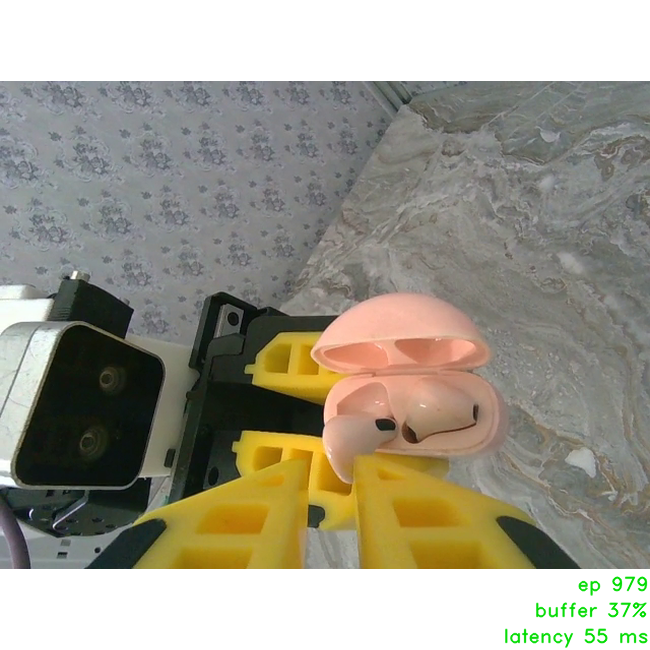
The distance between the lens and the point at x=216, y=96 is sixty-two centimetres.
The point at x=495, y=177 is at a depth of forty-eight centimetres.
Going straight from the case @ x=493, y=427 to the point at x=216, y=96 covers sixty-eight centimetres.
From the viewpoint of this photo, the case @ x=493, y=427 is nine centimetres away.
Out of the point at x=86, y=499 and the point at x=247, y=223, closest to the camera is the point at x=86, y=499.
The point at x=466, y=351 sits ten centimetres from the camera.
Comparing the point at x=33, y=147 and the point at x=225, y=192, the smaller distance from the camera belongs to the point at x=33, y=147.
